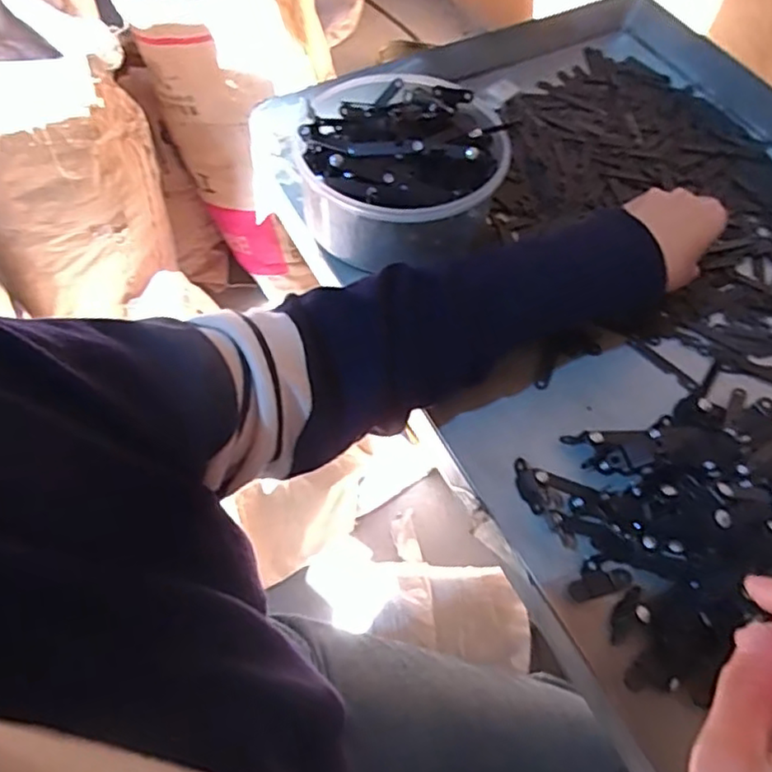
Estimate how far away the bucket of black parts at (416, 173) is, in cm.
47.2
